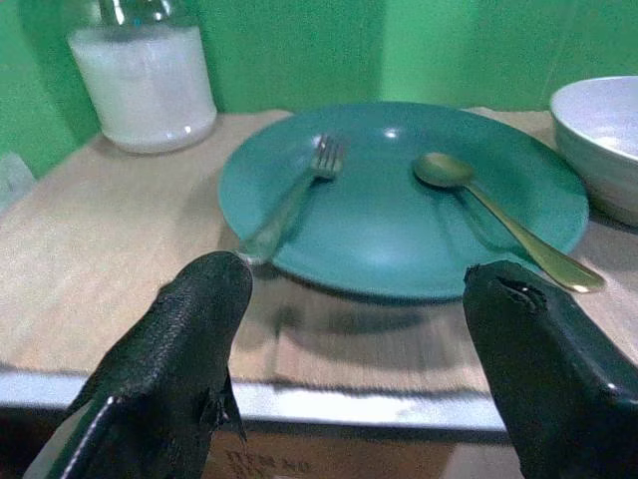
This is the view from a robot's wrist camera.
The depth gap between the spot at (x=61, y=337) and the farther plate @ (x=399, y=200) is 8 cm.
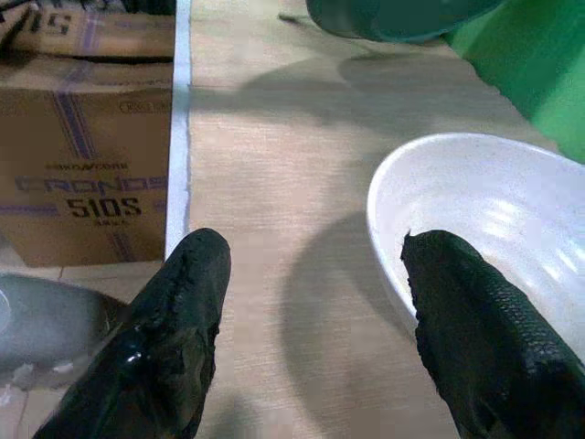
The depth gap between the spot at (x=210, y=305) and the farther cardboard box @ (x=82, y=165) is 63 cm.
